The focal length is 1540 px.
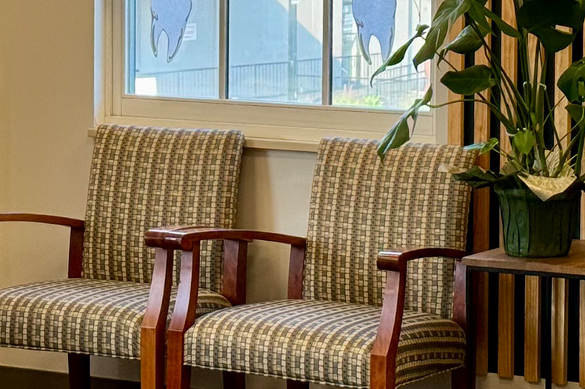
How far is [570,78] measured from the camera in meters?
4.06

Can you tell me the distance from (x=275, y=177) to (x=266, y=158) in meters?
0.07

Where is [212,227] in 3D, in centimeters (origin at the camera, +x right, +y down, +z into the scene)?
(-25, 10, 478)

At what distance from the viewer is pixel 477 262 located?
13.4 feet

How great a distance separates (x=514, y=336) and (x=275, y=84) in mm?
1120

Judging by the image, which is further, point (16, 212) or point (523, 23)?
point (16, 212)

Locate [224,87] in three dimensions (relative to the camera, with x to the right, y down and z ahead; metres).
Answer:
(-0.22, -0.35, 5.07)

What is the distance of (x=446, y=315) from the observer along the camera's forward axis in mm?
4444

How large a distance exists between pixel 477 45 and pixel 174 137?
122 centimetres

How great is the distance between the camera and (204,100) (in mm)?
5092

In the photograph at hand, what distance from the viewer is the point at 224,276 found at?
4693 millimetres

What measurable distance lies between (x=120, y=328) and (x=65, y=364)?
95 cm

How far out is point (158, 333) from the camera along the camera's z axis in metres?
4.25

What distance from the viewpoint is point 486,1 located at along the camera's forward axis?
161 inches

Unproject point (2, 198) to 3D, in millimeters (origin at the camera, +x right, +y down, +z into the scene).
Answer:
(-994, 14, 5267)

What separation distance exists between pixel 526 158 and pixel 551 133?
7.3 inches

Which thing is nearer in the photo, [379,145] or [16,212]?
[379,145]

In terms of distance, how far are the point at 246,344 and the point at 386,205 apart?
0.68 meters

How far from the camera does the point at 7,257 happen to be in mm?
5277

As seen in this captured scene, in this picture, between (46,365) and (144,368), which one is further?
(46,365)

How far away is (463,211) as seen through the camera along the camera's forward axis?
4474 mm
